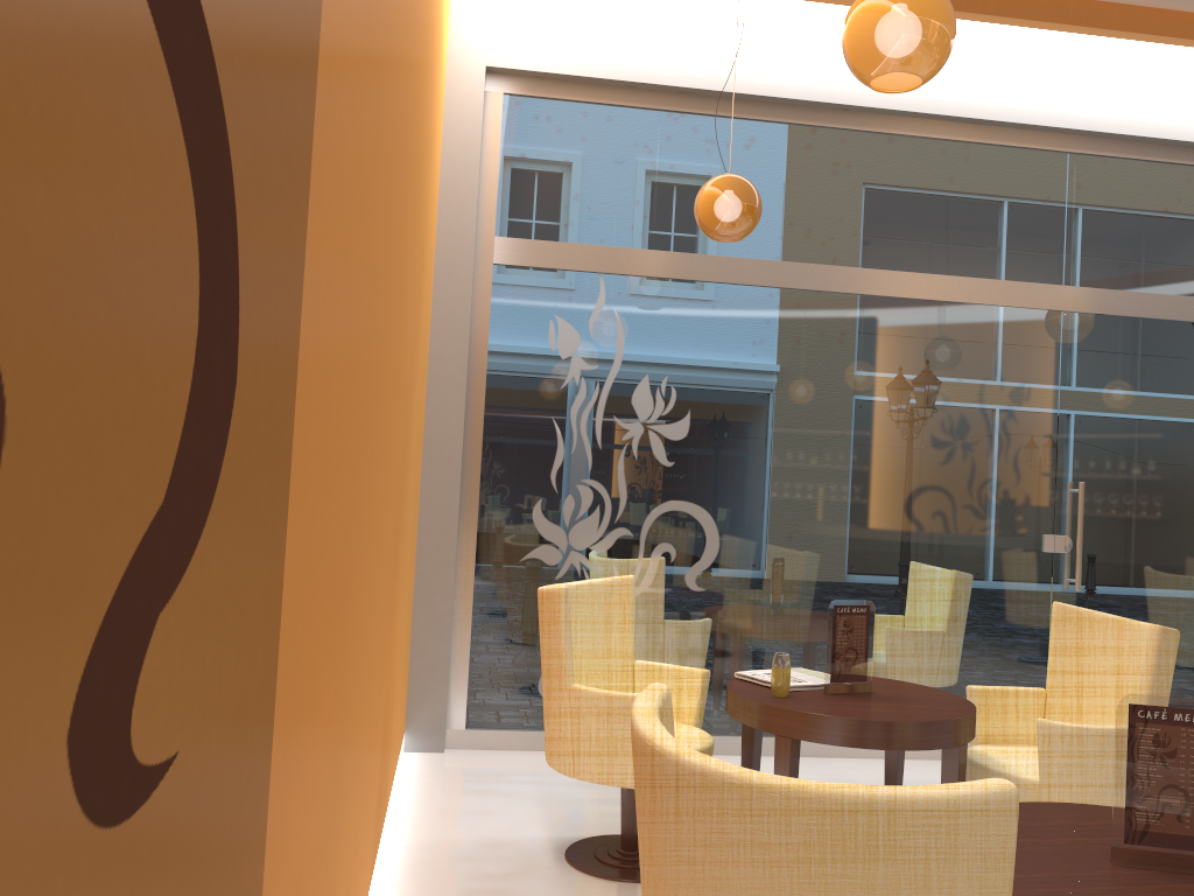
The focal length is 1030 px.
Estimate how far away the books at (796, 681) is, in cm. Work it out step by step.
Endpoints: (735, 677), (824, 674)
Physical span ≈ 33.5 cm
Span in pixels = sqrt((824 - 735)^2 + (677 - 674)^2) = 89 px
Distance from the camera = focal length * physical span / span in pixels = 1030 * 33.5 / 89 = 387.7 cm
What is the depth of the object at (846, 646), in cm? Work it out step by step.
Endpoints: (852, 599), (847, 693)
Physical span ≈ 34.0 cm
Span in pixels = sqrt((852 - 847)^2 + (693 - 599)^2) = 94 px
Distance from the camera = focal length * physical span / span in pixels = 1030 * 34.0 / 94 = 372.6 cm
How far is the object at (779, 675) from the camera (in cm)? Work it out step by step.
Endpoints: (781, 652), (780, 697)
Physical span ≈ 15.9 cm
Span in pixels = sqrt((781 - 780)^2 + (697 - 652)^2) = 45 px
Distance from the camera = focal length * physical span / span in pixels = 1030 * 15.9 / 45 = 363.9 cm
